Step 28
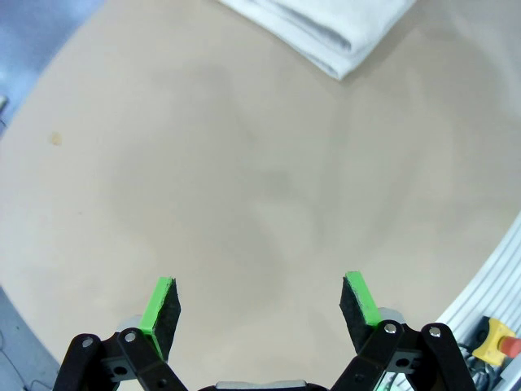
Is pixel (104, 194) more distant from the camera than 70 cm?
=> No
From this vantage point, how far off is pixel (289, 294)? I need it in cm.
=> 31 cm
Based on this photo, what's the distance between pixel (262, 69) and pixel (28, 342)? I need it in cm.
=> 194 cm
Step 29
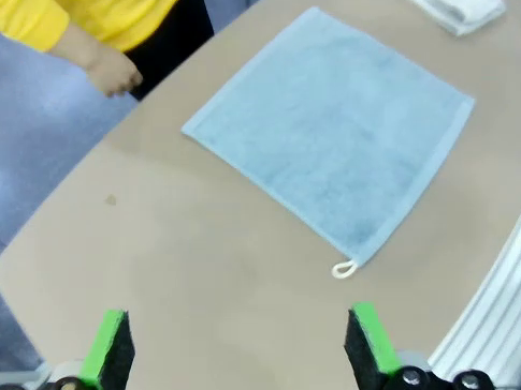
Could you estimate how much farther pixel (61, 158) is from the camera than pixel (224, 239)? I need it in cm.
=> 115 cm
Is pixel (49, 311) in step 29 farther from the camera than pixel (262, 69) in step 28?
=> Yes
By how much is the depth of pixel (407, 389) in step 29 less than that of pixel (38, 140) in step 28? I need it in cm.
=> 22 cm
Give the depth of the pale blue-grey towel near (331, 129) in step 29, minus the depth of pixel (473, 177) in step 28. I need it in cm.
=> 29 cm
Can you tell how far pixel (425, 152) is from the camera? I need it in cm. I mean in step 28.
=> 29 cm
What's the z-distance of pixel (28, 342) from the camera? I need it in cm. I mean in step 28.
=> 123 cm
